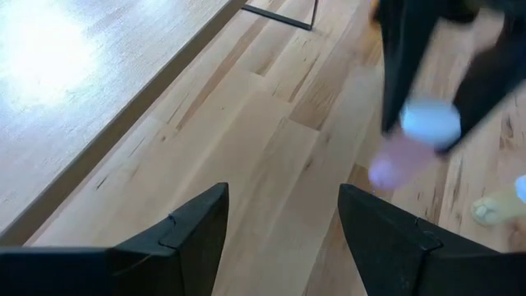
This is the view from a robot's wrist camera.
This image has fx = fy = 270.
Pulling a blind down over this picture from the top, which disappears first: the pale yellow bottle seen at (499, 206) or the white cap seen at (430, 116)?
the white cap

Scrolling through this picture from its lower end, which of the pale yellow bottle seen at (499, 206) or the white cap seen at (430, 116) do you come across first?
the pale yellow bottle

